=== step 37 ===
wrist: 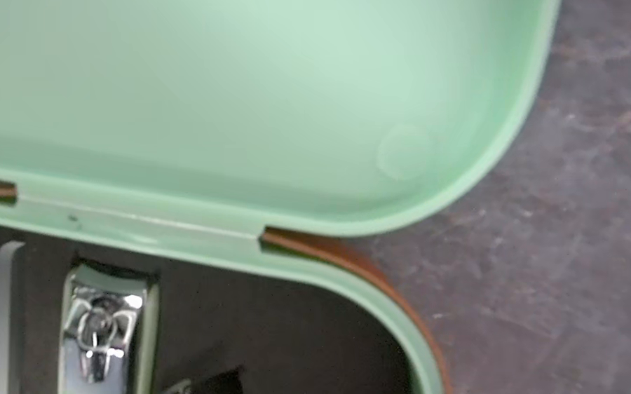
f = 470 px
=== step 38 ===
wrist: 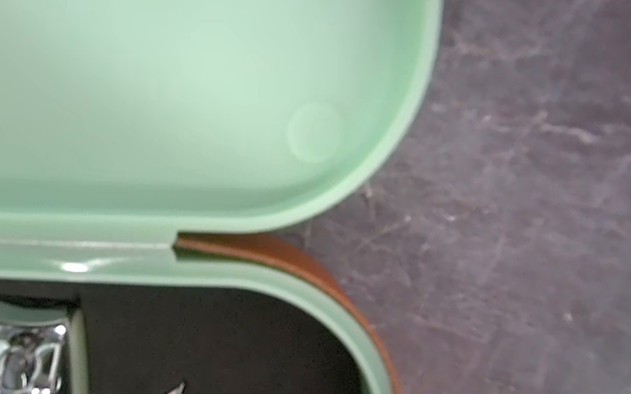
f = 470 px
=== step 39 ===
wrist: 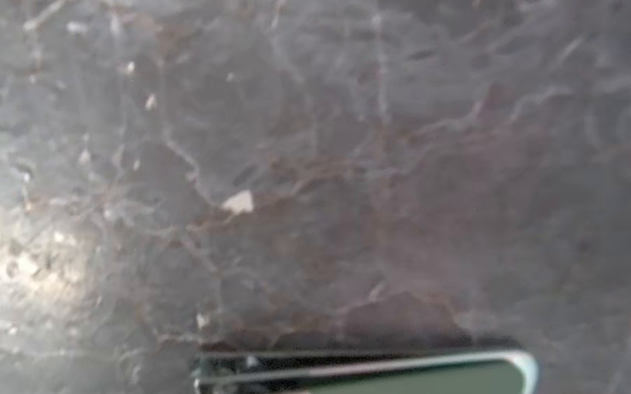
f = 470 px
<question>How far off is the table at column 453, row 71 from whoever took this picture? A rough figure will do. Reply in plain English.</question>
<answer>Roughly 79 millimetres.</answer>
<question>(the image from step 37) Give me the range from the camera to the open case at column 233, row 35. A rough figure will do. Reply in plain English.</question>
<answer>Looks like 89 millimetres.</answer>
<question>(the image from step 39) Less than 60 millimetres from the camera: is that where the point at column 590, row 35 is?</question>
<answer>No.</answer>
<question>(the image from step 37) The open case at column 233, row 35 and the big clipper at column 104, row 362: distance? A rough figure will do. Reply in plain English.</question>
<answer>Roughly 62 millimetres.</answer>
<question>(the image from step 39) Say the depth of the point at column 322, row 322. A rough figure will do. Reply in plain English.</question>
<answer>Estimated at 85 millimetres.</answer>
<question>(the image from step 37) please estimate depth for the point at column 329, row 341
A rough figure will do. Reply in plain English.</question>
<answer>About 93 millimetres.</answer>
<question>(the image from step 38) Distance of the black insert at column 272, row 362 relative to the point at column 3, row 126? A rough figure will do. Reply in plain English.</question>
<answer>About 60 millimetres, straight-line.</answer>
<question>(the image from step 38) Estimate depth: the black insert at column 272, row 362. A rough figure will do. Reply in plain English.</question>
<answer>84 millimetres.</answer>
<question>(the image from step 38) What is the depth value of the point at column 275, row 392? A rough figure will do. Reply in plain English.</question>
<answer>85 millimetres.</answer>
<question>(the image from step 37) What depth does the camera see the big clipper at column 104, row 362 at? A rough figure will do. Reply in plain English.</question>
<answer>That's 83 millimetres.</answer>
